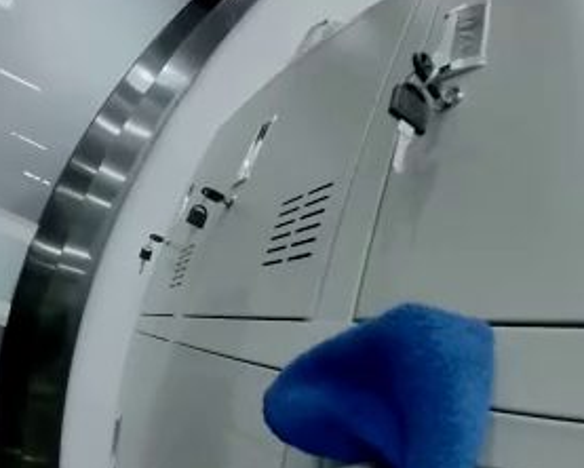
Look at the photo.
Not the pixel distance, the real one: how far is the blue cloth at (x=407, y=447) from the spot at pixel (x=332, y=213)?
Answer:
16.5 centimetres.
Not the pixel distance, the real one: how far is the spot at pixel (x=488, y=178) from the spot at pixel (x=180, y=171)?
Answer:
73.2 centimetres.
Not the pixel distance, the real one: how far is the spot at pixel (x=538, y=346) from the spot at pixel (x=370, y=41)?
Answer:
37.6 centimetres.
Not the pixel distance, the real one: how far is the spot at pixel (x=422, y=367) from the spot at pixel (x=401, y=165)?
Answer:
13.7 centimetres.
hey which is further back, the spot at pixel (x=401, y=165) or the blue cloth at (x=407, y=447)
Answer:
The spot at pixel (x=401, y=165).
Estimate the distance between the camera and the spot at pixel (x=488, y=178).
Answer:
13.2 centimetres.
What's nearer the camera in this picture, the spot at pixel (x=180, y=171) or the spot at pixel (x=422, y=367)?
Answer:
The spot at pixel (x=422, y=367).
